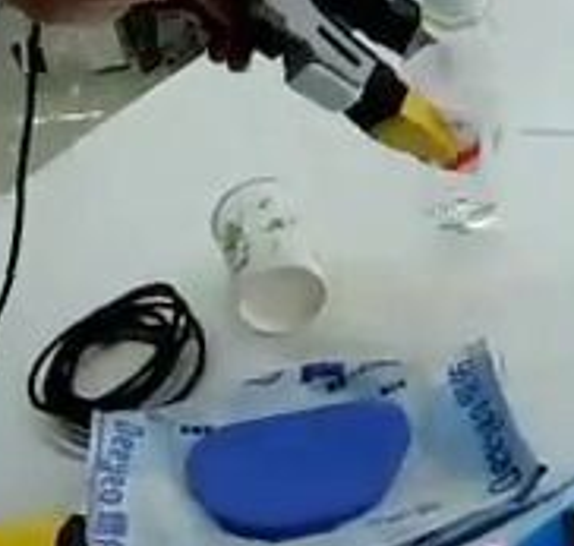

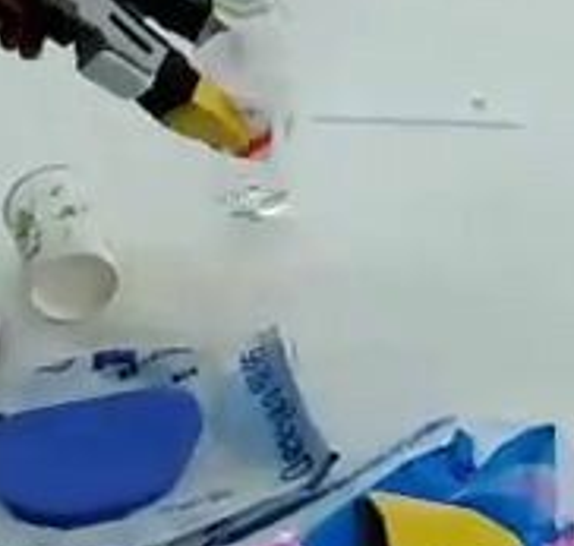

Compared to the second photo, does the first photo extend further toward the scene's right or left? Left.
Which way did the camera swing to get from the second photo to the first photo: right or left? Left.
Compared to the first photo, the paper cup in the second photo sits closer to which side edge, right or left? Left.
